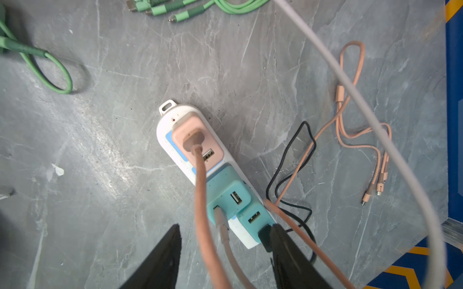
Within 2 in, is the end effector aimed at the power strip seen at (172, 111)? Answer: no
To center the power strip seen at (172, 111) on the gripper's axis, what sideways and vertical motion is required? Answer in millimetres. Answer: 54 mm to the left / 41 mm up
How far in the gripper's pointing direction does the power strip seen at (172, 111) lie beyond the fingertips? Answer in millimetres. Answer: ~91 mm
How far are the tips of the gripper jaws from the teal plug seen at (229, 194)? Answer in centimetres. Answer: ~4.3 cm
